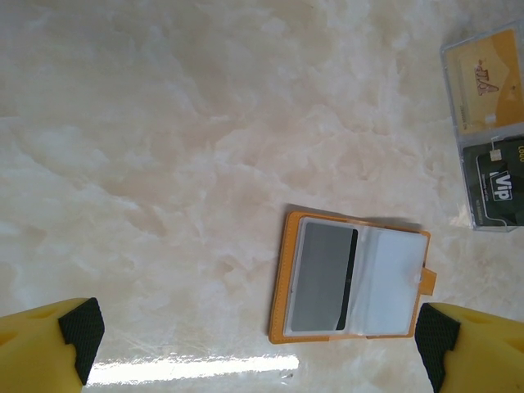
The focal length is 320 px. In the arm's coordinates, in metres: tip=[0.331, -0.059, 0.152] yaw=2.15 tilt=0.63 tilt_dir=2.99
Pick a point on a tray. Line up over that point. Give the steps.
Tray: pixel (490, 135)
Spot straight below the gripper: (168, 249)
Error right in the picture ≈ 0.306 m
Error up in the picture ≈ 0.099 m
Picture right, in the arm's axes = (cos(yaw), sin(yaw)) = (cos(2.15), sin(2.15)) = (-0.547, 0.837)
Picture up, in the arm's axes = (-sin(yaw), cos(yaw)) = (-0.837, -0.547)
Move = error right * picture right + error up * picture up = 0.306 * (-0.547, 0.837) + 0.099 * (-0.837, -0.547) = (-0.250, 0.202) m
New position = tip + move = (0.331, -0.059) + (-0.250, 0.202) = (0.081, 0.143) m
Distance to move = sqrt((-0.250)^2 + 0.202^2) = 0.321 m
Lined up before moving (within 0.02 m)? 0.321 >= 0.02, so no
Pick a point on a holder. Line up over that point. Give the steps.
Holder: pixel (353, 282)
Spot straight below the gripper: (168, 249)
Error right in the picture ≈ 0.150 m
Error up in the picture ≈ -0.035 m
Picture right, in the arm's axes = (cos(yaw), sin(yaw)) = (cos(2.15), sin(2.15)) = (-0.547, 0.837)
Picture up, in the arm's axes = (-sin(yaw), cos(yaw)) = (-0.837, -0.547)
Move = error right * picture right + error up * picture up = 0.150 * (-0.547, 0.837) + (-0.035) * (-0.837, -0.547) = (-0.053, 0.145) m
New position = tip + move = (0.331, -0.059) + (-0.053, 0.145) = (0.278, 0.086) m
Distance to move = sqrt((-0.053)^2 + 0.145^2) = 0.154 m
Lined up before moving (within 0.02 m)? 0.154 >= 0.02, so no
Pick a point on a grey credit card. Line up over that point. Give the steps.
Grey credit card: pixel (325, 278)
Spot straight below the gripper: (168, 249)
Error right in the picture ≈ 0.122 m
Error up in the picture ≈ -0.029 m
Picture right, in the arm's axes = (cos(yaw), sin(yaw)) = (cos(2.15), sin(2.15)) = (-0.547, 0.837)
Picture up, in the arm's axes = (-sin(yaw), cos(yaw)) = (-0.837, -0.547)
Move = error right * picture right + error up * picture up = 0.122 * (-0.547, 0.837) + (-0.029) * (-0.837, -0.547) = (-0.042, 0.118) m
New position = tip + move = (0.331, -0.059) + (-0.042, 0.118) = (0.289, 0.059) m
Distance to move = sqrt((-0.042)^2 + 0.118^2) = 0.125 m
Lined up before moving (within 0.02 m)? 0.125 >= 0.02, so no
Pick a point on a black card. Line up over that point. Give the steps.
Black card: pixel (499, 188)
Spot straight below the gripper: (168, 249)
Error right in the picture ≈ 0.323 m
Error up in the picture ≈ 0.047 m
Picture right, in the arm's axes = (cos(yaw), sin(yaw)) = (cos(2.15), sin(2.15)) = (-0.547, 0.837)
Picture up, in the arm's axes = (-sin(yaw), cos(yaw)) = (-0.837, -0.547)
Move = error right * picture right + error up * picture up = 0.323 * (-0.547, 0.837) + 0.047 * (-0.837, -0.547) = (-0.216, 0.245) m
New position = tip + move = (0.331, -0.059) + (-0.216, 0.245) = (0.115, 0.186) m
Distance to move = sqrt((-0.216)^2 + 0.245^2) = 0.327 m
Lined up before moving (within 0.02 m)? 0.327 >= 0.02, so no
